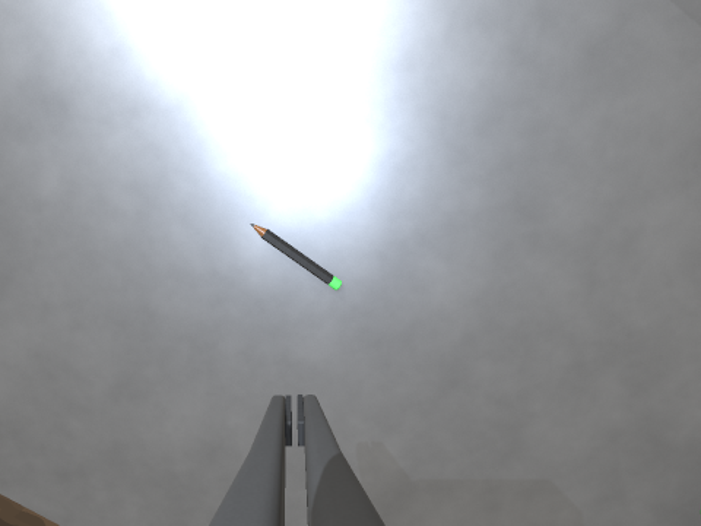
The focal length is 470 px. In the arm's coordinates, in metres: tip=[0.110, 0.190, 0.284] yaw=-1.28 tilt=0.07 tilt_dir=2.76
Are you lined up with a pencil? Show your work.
Pencil: pixel (298, 257)
Spot straight below the gripper: (303, 239)
Offset right in the image ≈ -0.004 m
Offset up in the image ≈ -0.012 m
Image right, in the arm's axes = (cos(yaw), sin(yaw)) = (cos(-1.28), sin(-1.28)) = (0.287, -0.958)
Image up, in the arm's axes = (-sin(yaw), cos(yaw)) = (0.958, 0.287)
Move = offset right · image right + offset up · image up = -0.004 · (0.287, -0.958) + (-0.012) · (0.958, 0.287) = (-0.013, 0.000) m
Target = tip + move = (0.110, 0.190) + (-0.013, 0.000) = (0.097, 0.190) m
Length of the move = √((-0.013)² + 0.000²) = 0.013 m
Lined up (within 0.02 m)? 0.013 < 0.02, so yes
